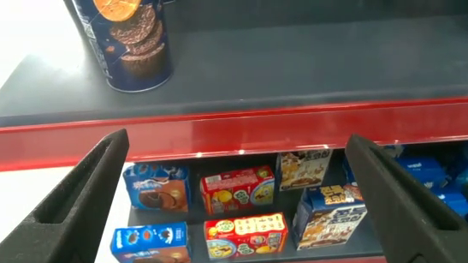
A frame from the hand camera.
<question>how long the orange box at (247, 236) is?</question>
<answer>The maximum extent of the orange box at (247, 236) is roughly 14.8 cm.</answer>
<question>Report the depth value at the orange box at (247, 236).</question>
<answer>From the lens, the orange box at (247, 236) is about 49.7 cm away.</answer>
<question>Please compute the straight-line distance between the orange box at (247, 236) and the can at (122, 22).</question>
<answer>The actual distance between the orange box at (247, 236) and the can at (122, 22) is close to 39.8 cm.</answer>
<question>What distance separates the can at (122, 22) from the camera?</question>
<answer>The can at (122, 22) has a depth from the camera of 20.5 cm.</answer>
